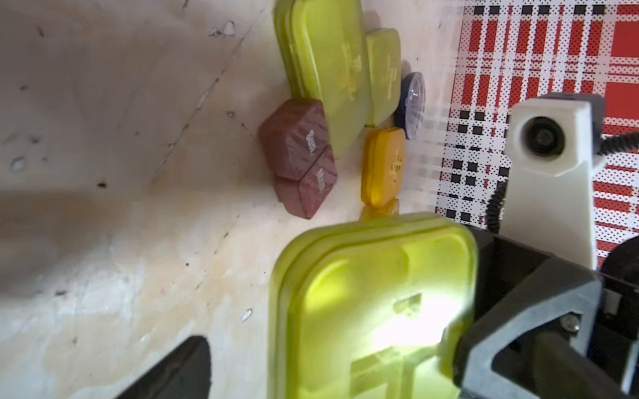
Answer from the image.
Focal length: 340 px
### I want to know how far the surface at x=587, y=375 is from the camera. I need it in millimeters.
72 mm

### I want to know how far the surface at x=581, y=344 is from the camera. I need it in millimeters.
132 mm

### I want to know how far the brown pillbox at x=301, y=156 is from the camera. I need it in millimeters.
182 mm

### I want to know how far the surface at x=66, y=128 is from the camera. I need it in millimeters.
112 mm

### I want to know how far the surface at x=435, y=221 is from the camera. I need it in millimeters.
108 mm

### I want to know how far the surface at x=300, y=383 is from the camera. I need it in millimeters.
93 mm

